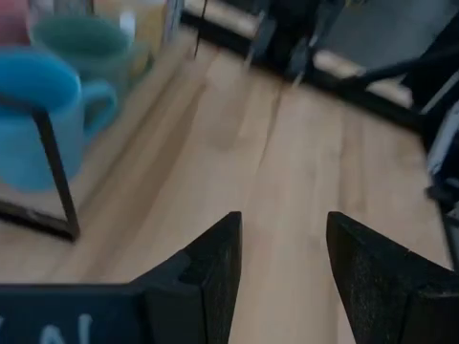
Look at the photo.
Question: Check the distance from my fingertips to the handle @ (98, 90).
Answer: I'd put it at 25.4 cm.

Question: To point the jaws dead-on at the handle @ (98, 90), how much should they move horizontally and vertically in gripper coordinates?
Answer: Move 16.0 cm left and 3.3 cm up.

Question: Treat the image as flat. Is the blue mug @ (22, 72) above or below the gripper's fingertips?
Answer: In the image, the blue mug @ (22, 72) is above the gripper's fingertips.

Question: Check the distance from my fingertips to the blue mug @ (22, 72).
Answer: I'd put it at 28.8 cm.

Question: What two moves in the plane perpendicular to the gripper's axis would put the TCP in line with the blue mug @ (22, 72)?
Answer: It's 21.8 cm left and 4.9 cm up.

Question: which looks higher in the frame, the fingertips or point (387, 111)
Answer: Point (387, 111) is higher in the frame.

